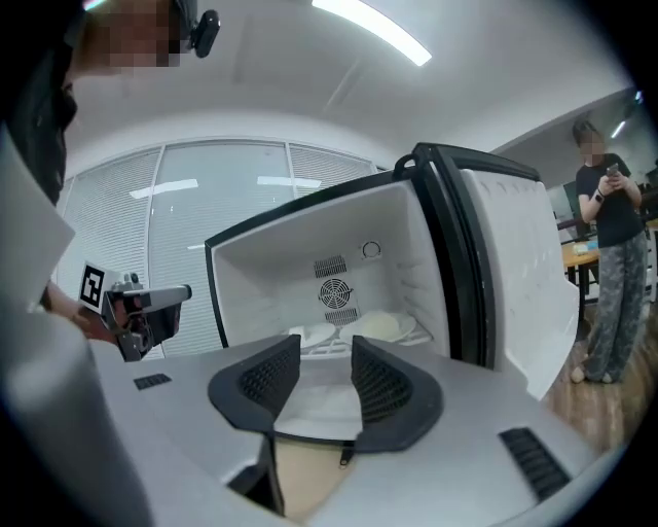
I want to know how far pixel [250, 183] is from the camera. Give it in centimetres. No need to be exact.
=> Somewhere near 105 cm.
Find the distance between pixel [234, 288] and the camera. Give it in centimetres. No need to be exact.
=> Roughly 31 cm.
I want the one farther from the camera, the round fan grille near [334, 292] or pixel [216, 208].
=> Pixel [216, 208] is the farther one.
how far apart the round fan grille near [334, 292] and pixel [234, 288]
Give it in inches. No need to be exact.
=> Looks like 10 in.
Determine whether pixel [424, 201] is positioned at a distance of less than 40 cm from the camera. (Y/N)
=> Y
